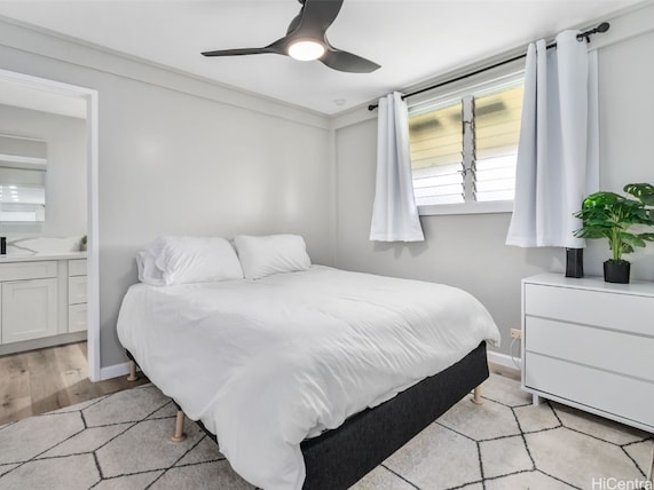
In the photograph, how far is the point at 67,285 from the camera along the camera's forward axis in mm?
3272

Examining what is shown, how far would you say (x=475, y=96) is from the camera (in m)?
2.91

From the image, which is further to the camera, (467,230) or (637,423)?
(467,230)

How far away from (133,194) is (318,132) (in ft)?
7.16

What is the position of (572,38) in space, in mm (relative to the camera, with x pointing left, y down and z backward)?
(-1581, -1336, -2238)

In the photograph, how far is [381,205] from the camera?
11.0 ft

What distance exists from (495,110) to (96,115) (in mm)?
3080

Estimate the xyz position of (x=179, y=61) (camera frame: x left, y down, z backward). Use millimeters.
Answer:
(1176, -1460, -2679)

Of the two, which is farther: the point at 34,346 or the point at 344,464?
the point at 34,346

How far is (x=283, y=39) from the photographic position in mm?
1840

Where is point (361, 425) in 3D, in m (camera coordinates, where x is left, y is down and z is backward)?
(-0.13, 0.70, -1.33)

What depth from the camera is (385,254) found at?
11.8ft

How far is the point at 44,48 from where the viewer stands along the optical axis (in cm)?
226

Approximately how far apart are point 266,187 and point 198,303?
1.94 metres

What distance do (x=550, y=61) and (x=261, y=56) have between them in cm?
207

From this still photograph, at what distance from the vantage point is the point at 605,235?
204 centimetres

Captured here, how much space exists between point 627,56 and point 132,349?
3679 millimetres

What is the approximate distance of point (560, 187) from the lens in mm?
2352

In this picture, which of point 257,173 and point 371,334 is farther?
point 257,173

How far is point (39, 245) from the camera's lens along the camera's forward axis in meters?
3.44

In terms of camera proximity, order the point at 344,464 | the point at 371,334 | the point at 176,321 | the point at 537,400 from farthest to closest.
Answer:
the point at 537,400, the point at 176,321, the point at 371,334, the point at 344,464

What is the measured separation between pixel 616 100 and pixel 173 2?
9.26 feet

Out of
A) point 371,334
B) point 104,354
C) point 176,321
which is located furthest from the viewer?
point 104,354
